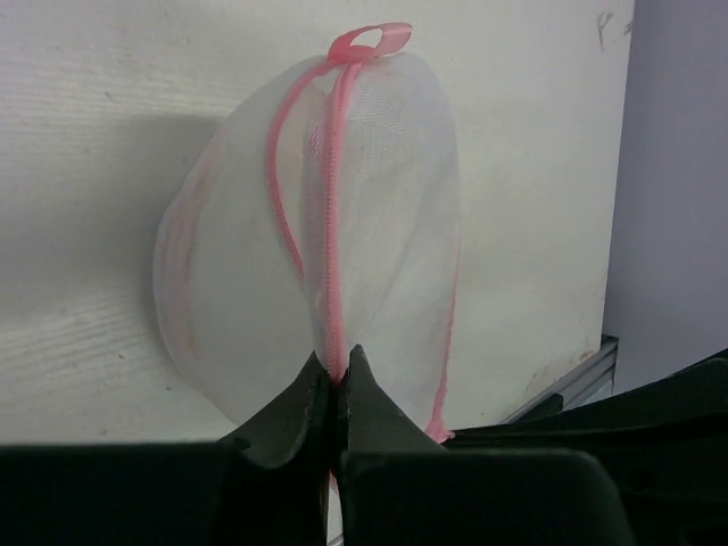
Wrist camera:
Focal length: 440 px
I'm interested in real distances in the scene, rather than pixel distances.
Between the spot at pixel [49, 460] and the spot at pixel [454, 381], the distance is 0.420 metres.
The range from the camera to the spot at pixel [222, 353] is 0.247 metres.
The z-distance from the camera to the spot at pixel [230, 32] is 0.235 metres.
